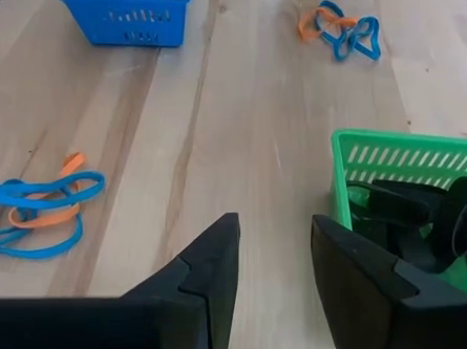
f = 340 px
approach-axis distance from the jaw tips to the green basket at (x=419, y=158):
0.12 m.
the blue basket at (x=123, y=20) distance (gripper tips):
0.27 m.
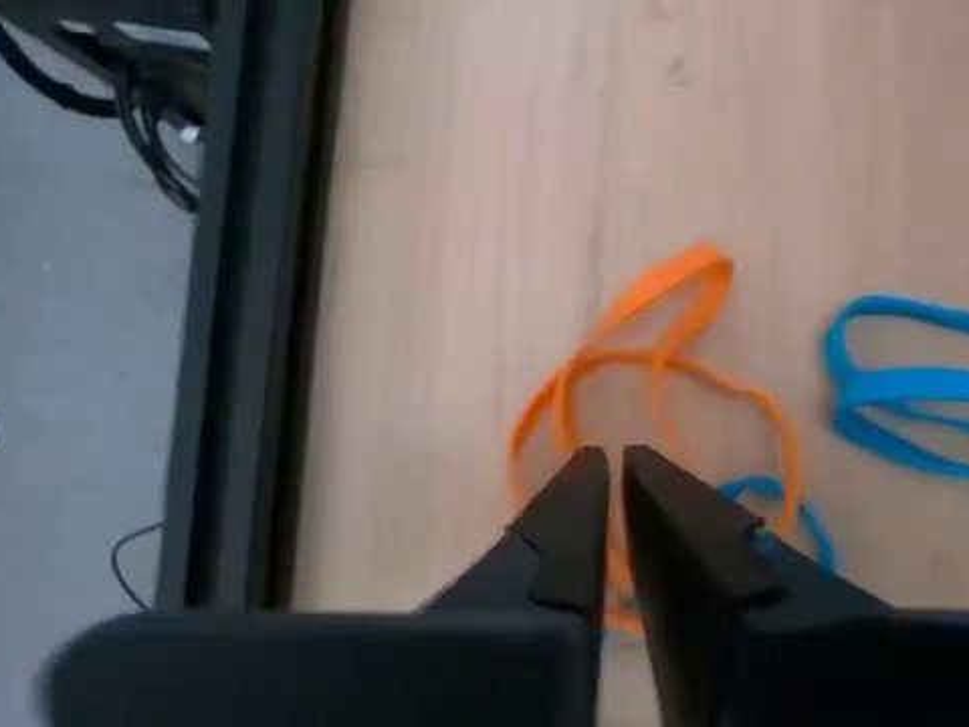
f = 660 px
approach-axis distance from the jaw tips to the short orange stretch at (x=701, y=265):
0.04 m.
